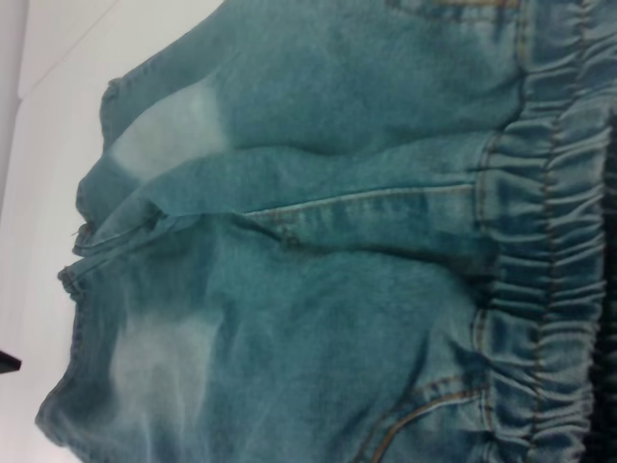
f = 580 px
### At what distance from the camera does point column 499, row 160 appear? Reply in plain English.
Around 21.2 centimeters.

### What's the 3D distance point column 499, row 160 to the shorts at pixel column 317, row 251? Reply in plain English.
Around 11.7 centimeters.

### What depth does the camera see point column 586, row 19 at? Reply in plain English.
19.7 centimeters.

